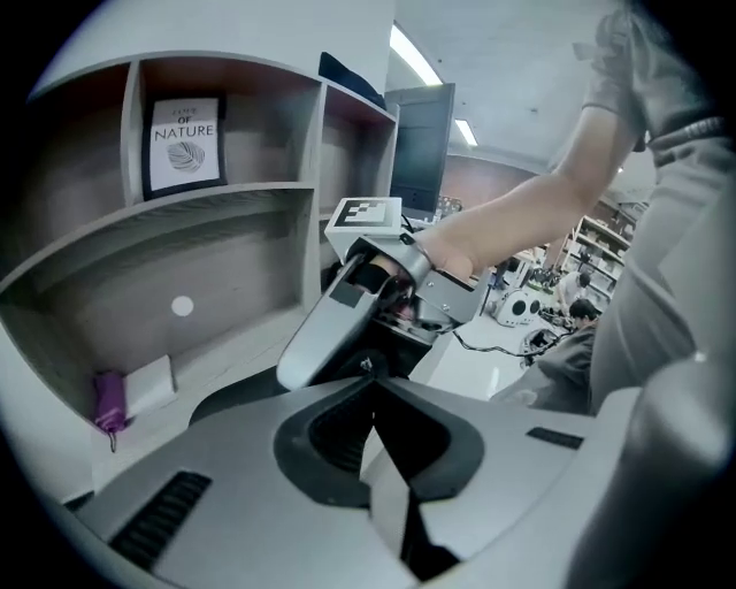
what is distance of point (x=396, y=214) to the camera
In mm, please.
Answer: roughly 138 millimeters
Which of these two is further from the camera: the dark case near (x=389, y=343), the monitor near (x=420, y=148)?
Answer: the monitor
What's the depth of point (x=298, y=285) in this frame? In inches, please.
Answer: roughly 19.5 inches
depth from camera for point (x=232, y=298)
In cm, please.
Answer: roughly 37.7 centimeters
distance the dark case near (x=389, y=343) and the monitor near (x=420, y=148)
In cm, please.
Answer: roughly 103.8 centimeters
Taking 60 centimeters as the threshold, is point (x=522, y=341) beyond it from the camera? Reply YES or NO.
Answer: YES
